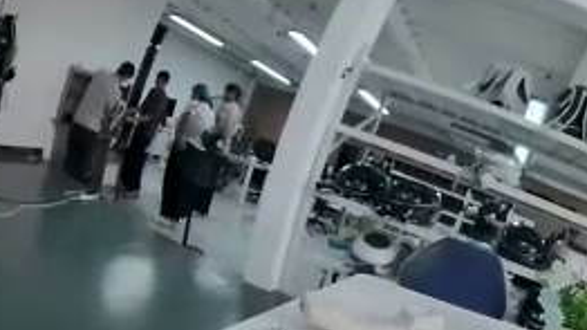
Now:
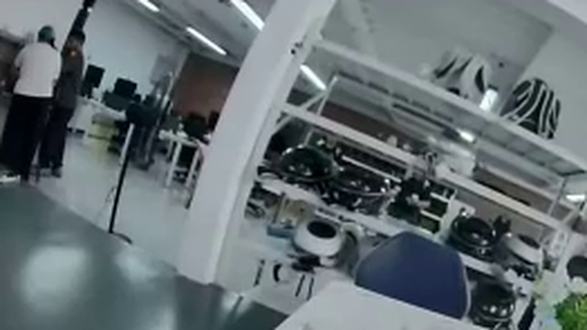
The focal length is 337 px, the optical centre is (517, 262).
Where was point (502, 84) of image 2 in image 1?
[547, 94]
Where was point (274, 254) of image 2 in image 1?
[333, 264]
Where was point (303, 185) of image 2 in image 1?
[359, 199]
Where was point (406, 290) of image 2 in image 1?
[444, 291]
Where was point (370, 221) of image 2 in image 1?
[424, 232]
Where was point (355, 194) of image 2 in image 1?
[406, 205]
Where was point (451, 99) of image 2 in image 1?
[495, 112]
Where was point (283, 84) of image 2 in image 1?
[336, 106]
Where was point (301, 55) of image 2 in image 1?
[351, 78]
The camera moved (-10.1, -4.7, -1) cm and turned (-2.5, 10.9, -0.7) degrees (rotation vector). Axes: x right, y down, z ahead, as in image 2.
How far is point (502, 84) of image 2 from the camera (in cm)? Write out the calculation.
Match in image 1: (547, 94)
Lens distortion: too large to triangulate
Depth ~ 365.7 cm
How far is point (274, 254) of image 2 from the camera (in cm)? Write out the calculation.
Match in image 1: (333, 264)
Lens distortion: too large to triangulate
Depth ~ 175.4 cm
